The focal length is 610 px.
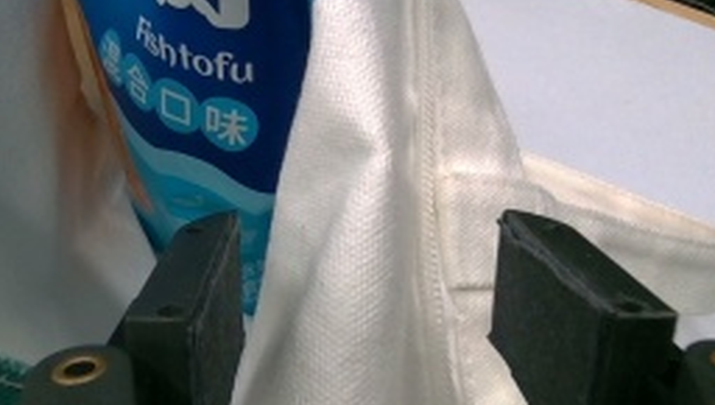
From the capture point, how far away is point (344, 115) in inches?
3.87

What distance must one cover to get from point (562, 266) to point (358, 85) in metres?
0.04

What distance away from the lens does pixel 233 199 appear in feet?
0.56

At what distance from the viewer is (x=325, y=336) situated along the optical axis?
0.09 m

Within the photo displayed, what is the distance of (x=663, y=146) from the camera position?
309 millimetres

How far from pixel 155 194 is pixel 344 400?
0.12 meters

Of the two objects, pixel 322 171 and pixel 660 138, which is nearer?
pixel 322 171

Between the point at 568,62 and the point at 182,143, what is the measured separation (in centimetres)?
26.2

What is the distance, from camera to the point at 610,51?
1.207ft

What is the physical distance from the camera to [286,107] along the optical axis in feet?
0.49

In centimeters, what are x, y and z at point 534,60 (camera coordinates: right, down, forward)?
(10.1, -8.2, 35.7)

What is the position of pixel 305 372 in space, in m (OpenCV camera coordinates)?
(-0.008, 0.025, 0.087)

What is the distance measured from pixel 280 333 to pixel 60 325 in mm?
131

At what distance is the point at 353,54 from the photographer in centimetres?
10.0

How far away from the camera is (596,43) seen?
37.2cm

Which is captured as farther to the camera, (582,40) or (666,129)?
(582,40)

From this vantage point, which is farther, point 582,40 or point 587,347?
point 582,40

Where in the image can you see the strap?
[590,227]
